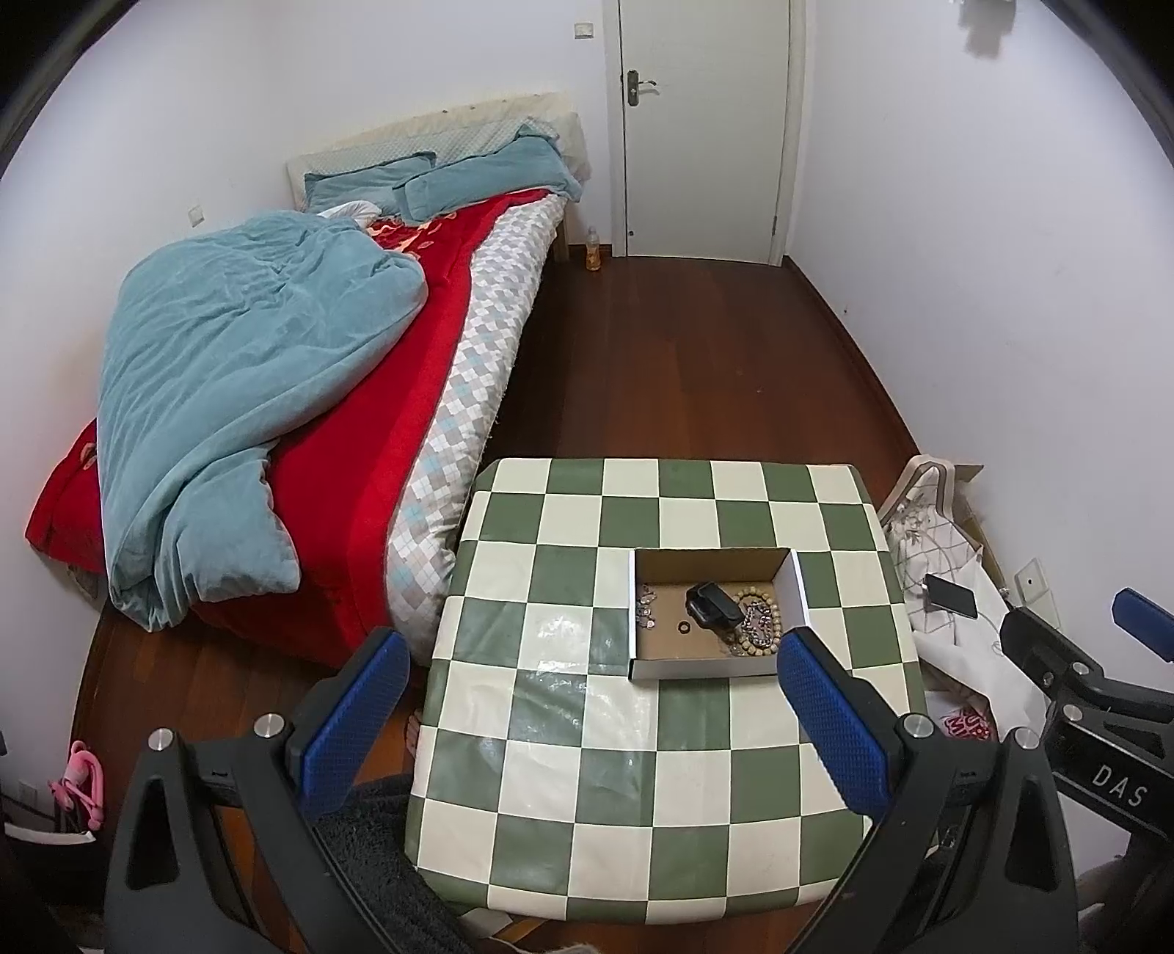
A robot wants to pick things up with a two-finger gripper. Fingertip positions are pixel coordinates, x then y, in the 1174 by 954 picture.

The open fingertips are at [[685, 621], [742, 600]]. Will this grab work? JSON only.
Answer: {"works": true}

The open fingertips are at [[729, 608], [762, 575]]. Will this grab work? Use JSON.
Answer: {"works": false, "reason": "finger_hits_object"}

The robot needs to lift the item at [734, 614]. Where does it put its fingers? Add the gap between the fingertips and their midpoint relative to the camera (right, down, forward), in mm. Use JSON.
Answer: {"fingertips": [[691, 626], [740, 597]], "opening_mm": 65, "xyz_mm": [134, 121, 457]}

